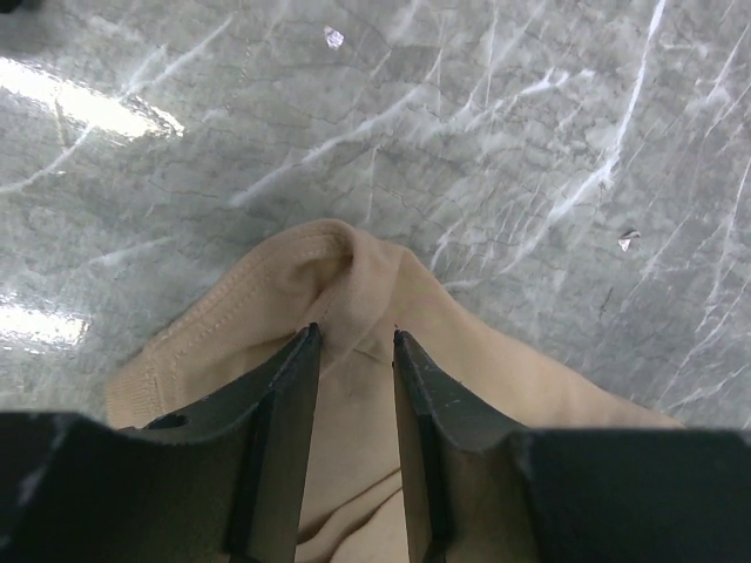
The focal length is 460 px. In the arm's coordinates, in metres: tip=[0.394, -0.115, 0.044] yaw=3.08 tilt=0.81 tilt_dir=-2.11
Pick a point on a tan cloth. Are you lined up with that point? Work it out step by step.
Tan cloth: at (324, 272)
Where the gripper would land if lowered straight down: (343, 330)
Gap right in the picture ≈ -0.004 m
Gap up in the picture ≈ 0.020 m
Picture right, in the arm's axes = (cos(yaw), sin(yaw)) = (cos(3.08), sin(3.08)) = (-0.998, 0.062)
Picture up, in the arm's axes = (-sin(yaw), cos(yaw)) = (-0.062, -0.998)
Move = gap right × picture right + gap up × picture up = -0.004 × (-0.998, 0.062) + 0.020 × (-0.062, -0.998) = (0.003, -0.020) m
Target = tip + move = (0.394, -0.115) + (0.003, -0.020) = (0.397, -0.135) m
Length of the move = √(0.003² + (-0.020)²) = 0.02022 m
Lined up (within 0.02 m)? 0.02022 ≥ 0.02, so no
